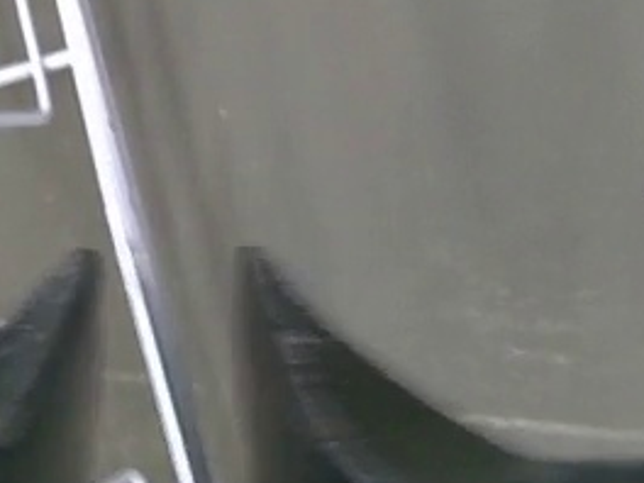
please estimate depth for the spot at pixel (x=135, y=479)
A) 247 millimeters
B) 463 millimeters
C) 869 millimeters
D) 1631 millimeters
A
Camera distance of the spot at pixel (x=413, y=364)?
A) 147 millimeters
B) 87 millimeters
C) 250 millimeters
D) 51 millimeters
C
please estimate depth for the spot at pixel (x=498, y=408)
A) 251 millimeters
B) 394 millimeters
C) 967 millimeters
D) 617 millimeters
A
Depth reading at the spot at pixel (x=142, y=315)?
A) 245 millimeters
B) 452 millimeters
A
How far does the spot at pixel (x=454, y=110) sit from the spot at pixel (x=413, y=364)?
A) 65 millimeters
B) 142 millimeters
A
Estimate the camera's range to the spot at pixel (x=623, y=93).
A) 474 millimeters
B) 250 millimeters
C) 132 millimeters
B
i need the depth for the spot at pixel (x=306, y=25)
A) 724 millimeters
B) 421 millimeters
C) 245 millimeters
C
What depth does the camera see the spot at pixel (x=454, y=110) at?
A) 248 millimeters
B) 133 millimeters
A
